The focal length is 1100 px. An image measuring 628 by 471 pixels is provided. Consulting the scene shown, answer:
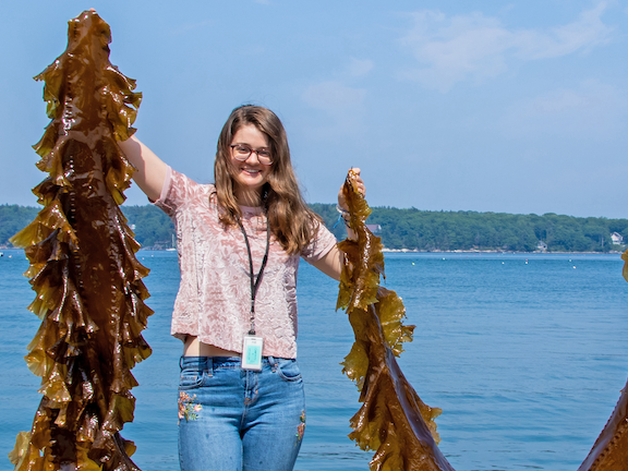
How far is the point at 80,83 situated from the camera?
4009 mm

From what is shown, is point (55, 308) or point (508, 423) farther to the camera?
point (508, 423)

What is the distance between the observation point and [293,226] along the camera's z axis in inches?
172

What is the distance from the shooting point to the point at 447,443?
16.8 meters

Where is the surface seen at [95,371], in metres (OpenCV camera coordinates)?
(-0.78, 0.49, 4.12)

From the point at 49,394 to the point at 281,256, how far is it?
1.00 m

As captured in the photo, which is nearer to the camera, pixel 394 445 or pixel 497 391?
pixel 394 445

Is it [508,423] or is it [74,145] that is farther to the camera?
[508,423]

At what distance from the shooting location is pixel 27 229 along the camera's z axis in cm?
394

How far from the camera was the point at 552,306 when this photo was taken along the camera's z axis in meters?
55.7

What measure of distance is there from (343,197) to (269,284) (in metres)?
0.44

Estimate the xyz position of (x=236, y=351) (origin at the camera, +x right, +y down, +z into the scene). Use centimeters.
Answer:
(-28, 43, 417)

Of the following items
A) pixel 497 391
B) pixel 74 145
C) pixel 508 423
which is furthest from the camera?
pixel 497 391

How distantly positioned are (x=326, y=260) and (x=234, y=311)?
55 cm

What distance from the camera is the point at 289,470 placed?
169 inches

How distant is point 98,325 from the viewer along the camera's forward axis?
13.5 ft

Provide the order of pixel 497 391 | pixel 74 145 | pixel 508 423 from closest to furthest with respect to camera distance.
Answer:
pixel 74 145, pixel 508 423, pixel 497 391

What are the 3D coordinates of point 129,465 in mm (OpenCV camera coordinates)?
(-677, 856, 4222)

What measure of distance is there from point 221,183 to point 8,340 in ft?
111

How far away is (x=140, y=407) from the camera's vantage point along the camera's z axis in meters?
21.0

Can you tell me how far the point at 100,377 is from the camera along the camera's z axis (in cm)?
413

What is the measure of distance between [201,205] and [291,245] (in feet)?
1.24

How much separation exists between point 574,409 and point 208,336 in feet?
56.6
